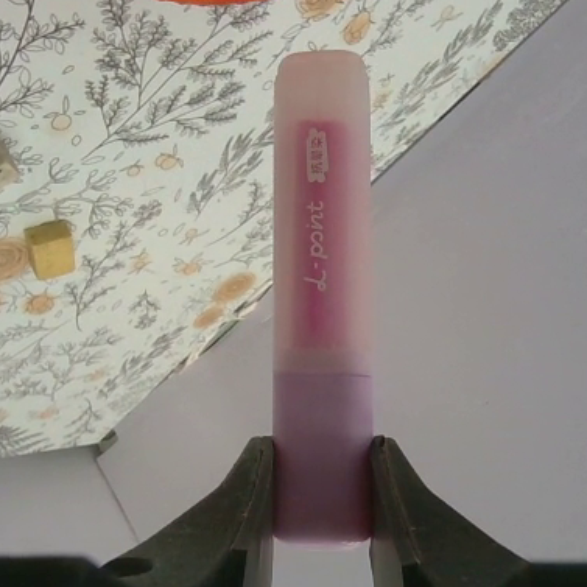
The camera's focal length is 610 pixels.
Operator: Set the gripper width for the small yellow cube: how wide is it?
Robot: 23 mm
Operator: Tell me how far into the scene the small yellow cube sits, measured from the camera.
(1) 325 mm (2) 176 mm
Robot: (1) 325 mm
